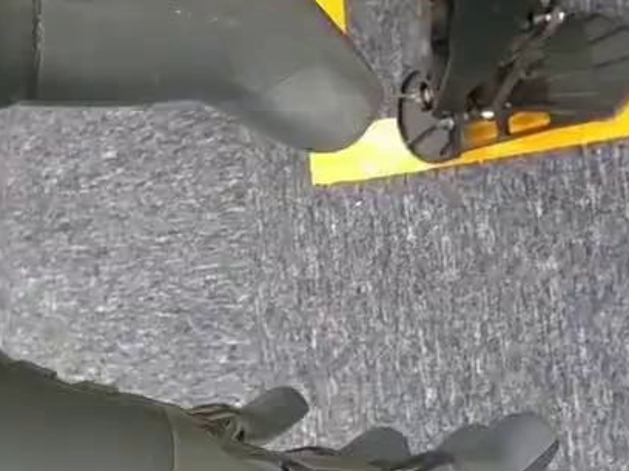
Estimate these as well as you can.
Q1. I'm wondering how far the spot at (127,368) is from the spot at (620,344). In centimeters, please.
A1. Around 59.7 cm.

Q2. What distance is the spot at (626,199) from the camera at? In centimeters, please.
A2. Around 54.0 cm.

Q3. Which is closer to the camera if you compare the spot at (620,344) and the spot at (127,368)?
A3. The spot at (620,344).

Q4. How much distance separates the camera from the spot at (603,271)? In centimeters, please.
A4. Around 55.0 cm.

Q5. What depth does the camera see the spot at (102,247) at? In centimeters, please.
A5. Around 89.0 cm.

